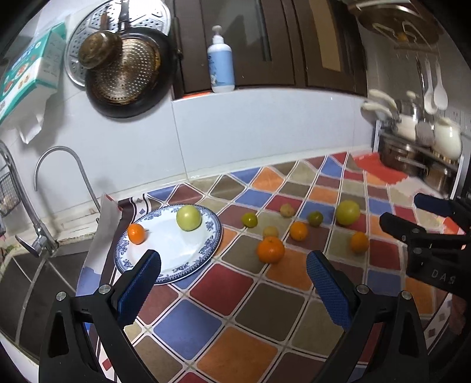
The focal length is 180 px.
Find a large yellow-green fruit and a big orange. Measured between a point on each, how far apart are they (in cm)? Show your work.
Large yellow-green fruit: at (347, 213), depth ≈ 27.6 cm
Big orange: at (270, 250), depth ≈ 24.3 cm
Gap in the image plane ≈ 15.8 cm
Depth gap = 27.6 − 24.3 = 3.3 cm
Straight-line distance = √(gap in the image plane² + depth gap²) = √(15.8² + 3.3²) = 16.1 cm
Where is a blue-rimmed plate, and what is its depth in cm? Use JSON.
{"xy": [184, 252], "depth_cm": 29.3}
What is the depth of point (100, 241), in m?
0.296
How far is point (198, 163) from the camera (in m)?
0.443
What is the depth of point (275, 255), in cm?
24.1
